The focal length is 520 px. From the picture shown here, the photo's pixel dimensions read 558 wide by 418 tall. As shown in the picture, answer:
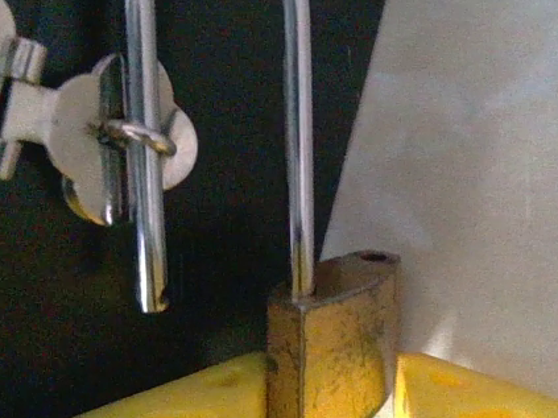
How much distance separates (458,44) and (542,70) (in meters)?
0.019

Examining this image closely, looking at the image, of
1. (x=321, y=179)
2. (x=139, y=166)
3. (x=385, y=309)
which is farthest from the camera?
(x=321, y=179)

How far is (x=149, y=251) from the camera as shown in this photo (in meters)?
0.071

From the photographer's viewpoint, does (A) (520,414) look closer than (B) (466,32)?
Yes

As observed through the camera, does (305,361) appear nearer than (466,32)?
Yes

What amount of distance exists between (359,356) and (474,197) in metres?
0.038

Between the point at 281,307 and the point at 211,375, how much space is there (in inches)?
0.61

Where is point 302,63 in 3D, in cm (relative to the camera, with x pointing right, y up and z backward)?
(0.4, 2.2, -7.8)

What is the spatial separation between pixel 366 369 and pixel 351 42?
0.223 feet

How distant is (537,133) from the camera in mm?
91

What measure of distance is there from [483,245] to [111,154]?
0.219 ft

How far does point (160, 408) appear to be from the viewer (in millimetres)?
74

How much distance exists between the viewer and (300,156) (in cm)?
8.2

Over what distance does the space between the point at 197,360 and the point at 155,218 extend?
3.2 cm

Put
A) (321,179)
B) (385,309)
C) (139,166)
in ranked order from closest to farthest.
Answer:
(139,166), (385,309), (321,179)

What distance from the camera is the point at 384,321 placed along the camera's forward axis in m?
0.089

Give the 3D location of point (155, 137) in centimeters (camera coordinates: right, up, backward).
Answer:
(-1.6, 0.9, -6.8)

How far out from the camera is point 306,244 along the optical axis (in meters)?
0.083

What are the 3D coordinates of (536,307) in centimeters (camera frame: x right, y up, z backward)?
(4.5, -1.7, -8.7)

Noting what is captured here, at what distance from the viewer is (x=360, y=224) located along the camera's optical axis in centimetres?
11.2

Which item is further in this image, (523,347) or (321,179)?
(321,179)

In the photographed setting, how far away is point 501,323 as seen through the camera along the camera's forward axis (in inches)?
3.57

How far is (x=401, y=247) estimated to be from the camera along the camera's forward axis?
0.105 meters
